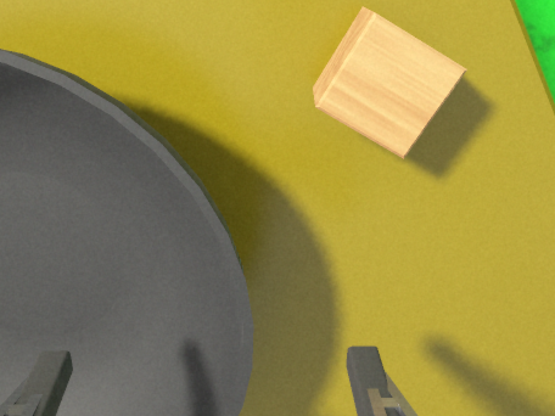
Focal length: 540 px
<question>Estimate the distance from the camera to the bowl located at (x=17, y=265).
(a) 0.300 m
(b) 0.208 m</question>
<answer>b</answer>
<question>I'd like to know how much farther the surface at (x=410, y=194) is than the cube located at (x=385, y=83) from where the camera is.
(a) 0.046 m
(b) 0.068 m
(c) 0.101 m
(d) 0.031 m</question>
<answer>a</answer>
<question>Give me the range from the camera to the surface at (x=318, y=377).
(a) 0.056 m
(b) 0.113 m
(c) 0.229 m
(d) 0.027 m</question>
<answer>c</answer>
